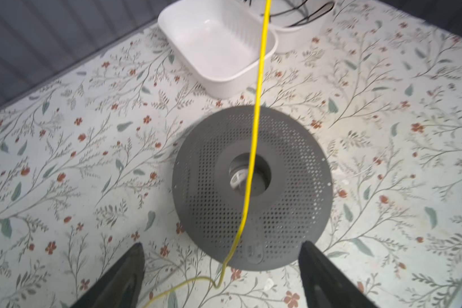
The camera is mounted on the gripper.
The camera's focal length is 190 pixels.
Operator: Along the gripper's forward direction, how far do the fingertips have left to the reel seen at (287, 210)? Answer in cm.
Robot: 10.4 centimetres
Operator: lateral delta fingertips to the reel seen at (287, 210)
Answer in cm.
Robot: 7.9 centimetres right
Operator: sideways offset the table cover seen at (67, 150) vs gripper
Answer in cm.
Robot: 28.4 centimetres left
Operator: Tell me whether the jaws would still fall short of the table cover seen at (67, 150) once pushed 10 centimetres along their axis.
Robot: Yes
